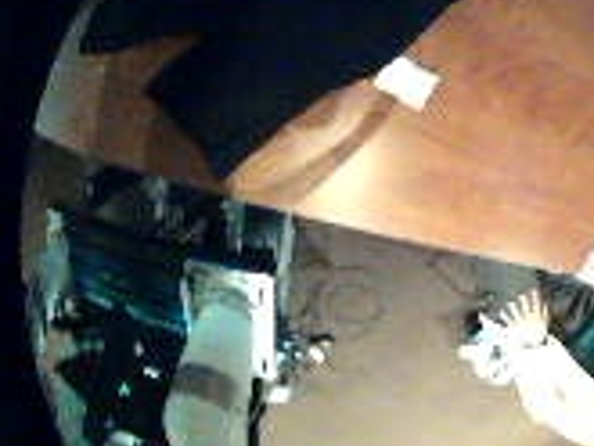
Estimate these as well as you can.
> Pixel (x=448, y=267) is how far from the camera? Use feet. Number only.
3.6
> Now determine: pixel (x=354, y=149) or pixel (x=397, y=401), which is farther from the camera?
pixel (x=397, y=401)
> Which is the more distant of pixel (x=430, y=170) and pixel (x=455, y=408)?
pixel (x=455, y=408)
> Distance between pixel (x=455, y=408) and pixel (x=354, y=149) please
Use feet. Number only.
6.6
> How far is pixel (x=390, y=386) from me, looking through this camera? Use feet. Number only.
4.7
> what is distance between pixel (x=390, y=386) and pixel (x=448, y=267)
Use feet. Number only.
2.7
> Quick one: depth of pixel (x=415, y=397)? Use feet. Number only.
4.8
